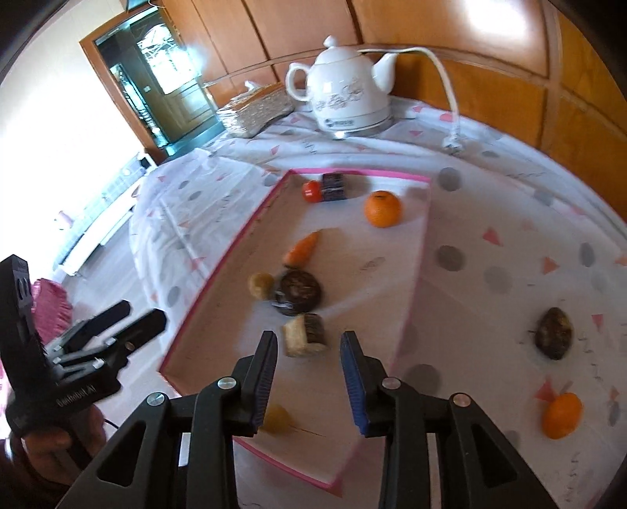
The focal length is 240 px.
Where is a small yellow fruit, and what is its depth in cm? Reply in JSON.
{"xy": [276, 419], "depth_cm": 16.5}
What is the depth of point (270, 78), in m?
0.63
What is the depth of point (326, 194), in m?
0.27
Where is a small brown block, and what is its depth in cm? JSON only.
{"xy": [306, 335], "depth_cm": 17.3}
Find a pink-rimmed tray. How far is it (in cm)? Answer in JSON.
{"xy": [220, 270], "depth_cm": 24.9}
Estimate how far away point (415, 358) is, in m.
0.17
